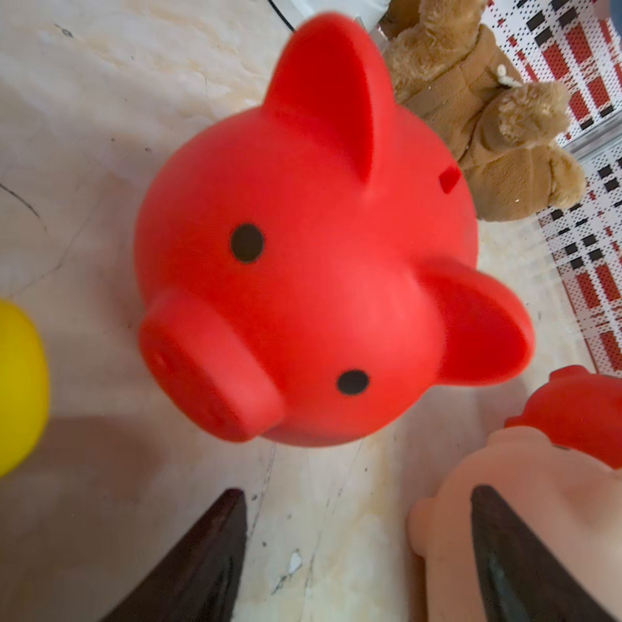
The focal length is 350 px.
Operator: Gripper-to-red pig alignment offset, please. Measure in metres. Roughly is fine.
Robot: 0.01 meters left, 0.07 meters up.
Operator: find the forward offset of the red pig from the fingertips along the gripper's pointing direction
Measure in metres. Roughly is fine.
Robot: Approximately 0.01 meters.
